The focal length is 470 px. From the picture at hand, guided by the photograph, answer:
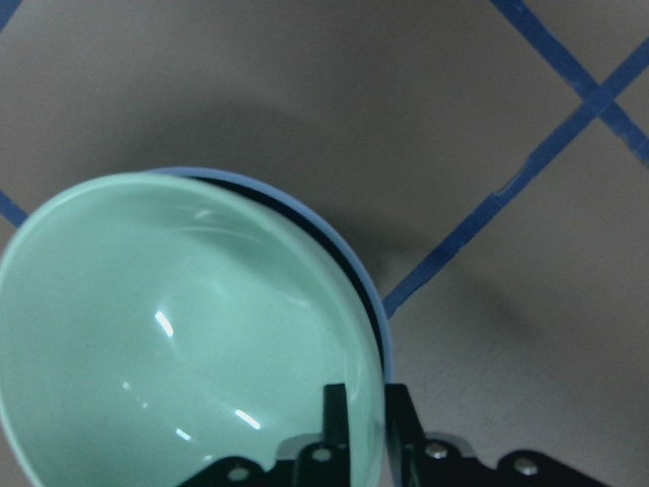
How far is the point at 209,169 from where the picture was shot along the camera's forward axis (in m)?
0.234

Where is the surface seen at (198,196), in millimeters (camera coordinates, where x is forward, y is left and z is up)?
(167, 46, 17)

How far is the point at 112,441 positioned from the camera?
0.628 feet

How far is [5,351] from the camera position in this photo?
169 mm

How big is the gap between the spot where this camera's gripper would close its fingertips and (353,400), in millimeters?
14

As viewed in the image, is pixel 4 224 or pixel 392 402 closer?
pixel 392 402

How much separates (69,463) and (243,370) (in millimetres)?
77

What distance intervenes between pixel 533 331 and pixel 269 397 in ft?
0.463

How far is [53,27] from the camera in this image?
22.7cm

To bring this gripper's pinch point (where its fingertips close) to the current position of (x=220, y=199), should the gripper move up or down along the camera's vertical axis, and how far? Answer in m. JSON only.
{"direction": "up", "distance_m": 0.073}

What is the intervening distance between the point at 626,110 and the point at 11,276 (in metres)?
0.272

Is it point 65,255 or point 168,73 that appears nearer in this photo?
point 65,255

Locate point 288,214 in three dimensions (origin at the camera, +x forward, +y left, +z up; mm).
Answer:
(194, 16, 13)

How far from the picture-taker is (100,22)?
225 millimetres

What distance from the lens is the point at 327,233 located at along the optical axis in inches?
7.94

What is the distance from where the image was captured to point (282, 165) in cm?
23.6

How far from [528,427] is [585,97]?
6.87 inches

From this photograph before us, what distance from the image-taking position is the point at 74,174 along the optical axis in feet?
0.789

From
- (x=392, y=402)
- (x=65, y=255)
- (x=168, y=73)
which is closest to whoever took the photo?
(x=392, y=402)

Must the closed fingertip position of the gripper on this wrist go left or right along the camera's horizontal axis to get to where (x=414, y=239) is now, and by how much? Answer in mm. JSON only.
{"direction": "right", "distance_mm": 32}

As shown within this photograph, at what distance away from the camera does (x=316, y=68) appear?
0.226 metres

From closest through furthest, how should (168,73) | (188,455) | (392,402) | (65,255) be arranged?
1. (392,402)
2. (65,255)
3. (188,455)
4. (168,73)

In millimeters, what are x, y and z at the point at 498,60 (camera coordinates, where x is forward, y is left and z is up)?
(222, -81, 87)

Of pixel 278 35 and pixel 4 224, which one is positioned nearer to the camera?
pixel 278 35

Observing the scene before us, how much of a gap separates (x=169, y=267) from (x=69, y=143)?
9.2cm

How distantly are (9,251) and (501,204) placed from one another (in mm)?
211

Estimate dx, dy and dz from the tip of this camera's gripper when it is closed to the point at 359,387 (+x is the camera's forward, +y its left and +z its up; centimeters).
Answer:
(0.7, 0.1, 0.7)
